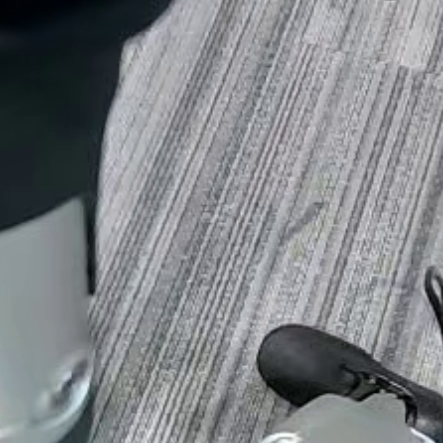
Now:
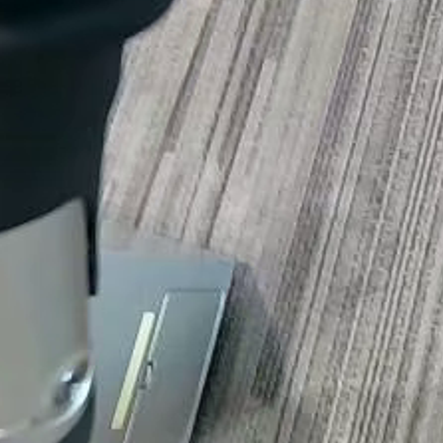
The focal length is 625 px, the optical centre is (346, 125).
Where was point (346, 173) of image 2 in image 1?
[189, 167]
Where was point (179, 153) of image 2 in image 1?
hidden
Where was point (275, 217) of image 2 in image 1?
[111, 204]
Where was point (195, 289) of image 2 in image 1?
hidden
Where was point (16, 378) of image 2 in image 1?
on the gripper
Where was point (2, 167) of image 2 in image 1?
on the gripper
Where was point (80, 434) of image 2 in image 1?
on the gripper
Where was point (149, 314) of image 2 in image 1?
out of view
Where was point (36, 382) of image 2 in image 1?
on the gripper
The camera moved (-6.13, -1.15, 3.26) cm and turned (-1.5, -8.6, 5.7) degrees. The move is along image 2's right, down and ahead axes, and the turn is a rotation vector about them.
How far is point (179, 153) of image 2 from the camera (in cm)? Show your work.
Match in image 1: hidden, so can't triangulate
Estimated depth ≈ 70.9 cm
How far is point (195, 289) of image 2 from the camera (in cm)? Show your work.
Match in image 1: hidden, so can't triangulate
Estimated depth ≈ 58.6 cm
